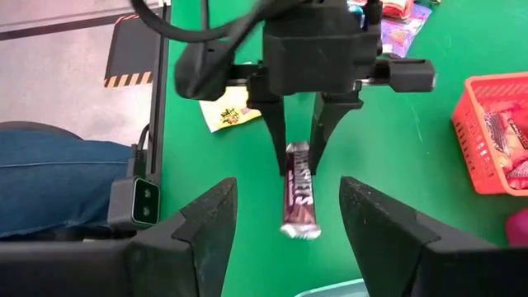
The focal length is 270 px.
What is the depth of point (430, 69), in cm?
18.0
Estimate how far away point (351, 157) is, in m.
0.294
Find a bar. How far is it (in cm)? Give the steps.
Position in the image: (298, 198)
Edges: (300, 142), (300, 238)
Size in the image = 238 − 142 = 96 px
Physical size ≈ 8.5 cm
Distance = focal length × physical size ÷ size in the image = 270 × 8.5 ÷ 96 = 23.9 cm
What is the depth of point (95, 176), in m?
0.337
